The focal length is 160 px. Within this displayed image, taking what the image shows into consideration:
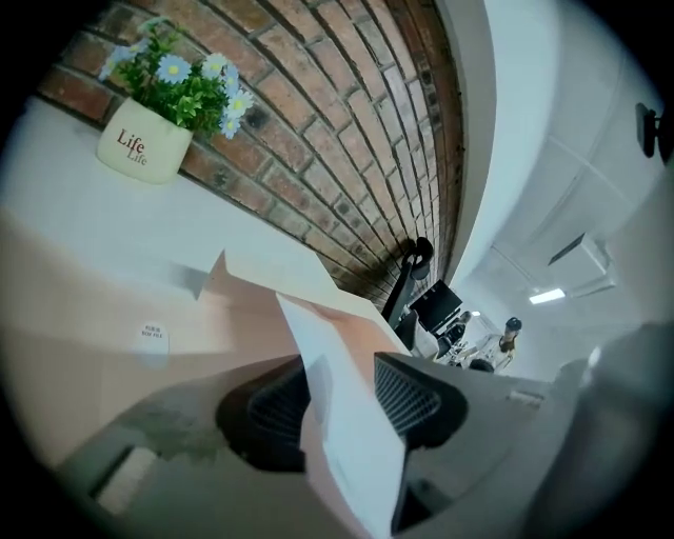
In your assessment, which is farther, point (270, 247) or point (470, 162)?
point (470, 162)

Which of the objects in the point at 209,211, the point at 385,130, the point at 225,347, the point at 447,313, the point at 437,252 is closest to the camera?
the point at 225,347

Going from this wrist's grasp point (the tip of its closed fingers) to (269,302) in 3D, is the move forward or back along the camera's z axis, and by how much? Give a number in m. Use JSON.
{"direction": "forward", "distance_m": 0.019}

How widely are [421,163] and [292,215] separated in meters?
0.45

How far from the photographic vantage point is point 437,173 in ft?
1.64

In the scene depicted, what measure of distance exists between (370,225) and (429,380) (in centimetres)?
52.1

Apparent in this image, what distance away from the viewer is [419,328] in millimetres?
1292

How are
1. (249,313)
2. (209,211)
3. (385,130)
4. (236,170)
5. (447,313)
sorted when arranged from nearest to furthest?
(249,313)
(209,211)
(236,170)
(385,130)
(447,313)

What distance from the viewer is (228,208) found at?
0.23m

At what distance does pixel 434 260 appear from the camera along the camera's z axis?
1206 millimetres

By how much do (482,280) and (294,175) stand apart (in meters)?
4.34

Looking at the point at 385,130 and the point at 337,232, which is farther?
the point at 337,232

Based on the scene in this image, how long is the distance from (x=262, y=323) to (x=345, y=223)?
391 millimetres

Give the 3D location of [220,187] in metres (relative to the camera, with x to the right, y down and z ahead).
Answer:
(-0.223, -0.156, 0.232)

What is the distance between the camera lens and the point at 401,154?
1.231ft

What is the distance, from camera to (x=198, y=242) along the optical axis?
13.6 cm

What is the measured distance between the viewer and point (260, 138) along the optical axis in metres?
0.21

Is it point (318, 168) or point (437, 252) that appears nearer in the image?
point (318, 168)

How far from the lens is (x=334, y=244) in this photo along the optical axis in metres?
0.50

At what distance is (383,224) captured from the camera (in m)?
0.56

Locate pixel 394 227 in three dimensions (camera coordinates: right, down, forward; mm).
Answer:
(214, -177, 607)

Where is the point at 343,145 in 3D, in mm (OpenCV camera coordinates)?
(6, -276, 293)

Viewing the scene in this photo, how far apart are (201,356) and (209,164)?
29.9 centimetres

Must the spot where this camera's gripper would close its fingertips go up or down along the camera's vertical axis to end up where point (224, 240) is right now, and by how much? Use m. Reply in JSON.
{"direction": "up", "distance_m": 0.094}

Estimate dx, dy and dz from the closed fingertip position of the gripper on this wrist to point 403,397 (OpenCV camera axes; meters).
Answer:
(0.022, 0.007, -0.049)

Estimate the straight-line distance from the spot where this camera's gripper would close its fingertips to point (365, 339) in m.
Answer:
0.11

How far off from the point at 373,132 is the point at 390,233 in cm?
38.5
